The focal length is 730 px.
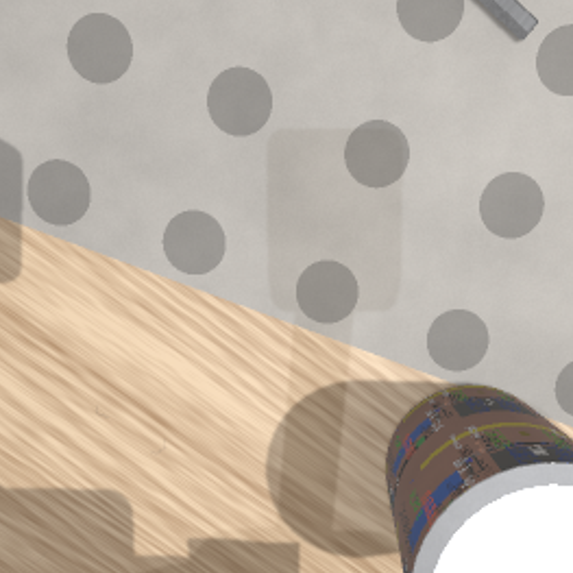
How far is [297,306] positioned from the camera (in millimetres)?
284

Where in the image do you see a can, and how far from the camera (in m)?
[528,558], 0.159 m

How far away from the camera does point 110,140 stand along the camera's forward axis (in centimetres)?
28.9

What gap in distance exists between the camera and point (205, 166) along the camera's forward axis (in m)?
0.286

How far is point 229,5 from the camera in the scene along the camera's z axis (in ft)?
0.931
